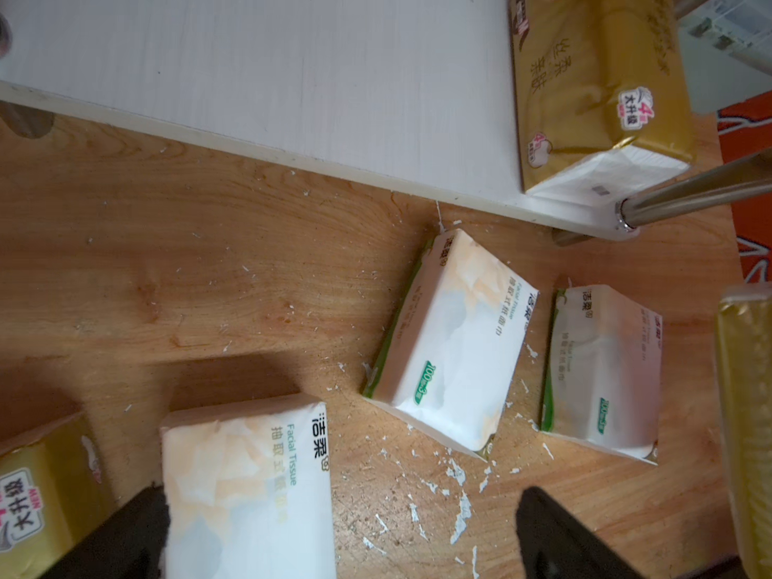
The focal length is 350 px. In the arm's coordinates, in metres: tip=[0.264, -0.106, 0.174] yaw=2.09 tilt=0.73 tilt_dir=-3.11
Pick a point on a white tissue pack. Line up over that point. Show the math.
White tissue pack: pixel (441, 375)
Going straight down, the gripper lands at: (262, 435)
Error right in the image ≈ 0.118 m
Error up in the image ≈ 0.028 m
Image right, in the arm's axes = (cos(yaw), sin(yaw)) = (cos(2.09), sin(2.09)) = (-0.496, 0.868)
Image up, in the arm's axes = (-sin(yaw), cos(yaw)) = (-0.868, -0.496)
Move = error right × image right + error up × image up = 0.118 × (-0.496, 0.868) + 0.028 × (-0.868, -0.496) = (-0.083, 0.089) m
New position = tip + move = (0.264, -0.106) + (-0.083, 0.089) = (0.181, -0.017) m
Length of the move = √((-0.083)² + 0.089²) = 0.122 m
Lined up before the move (within 0.02 m)? 0.122 ≥ 0.02, so no
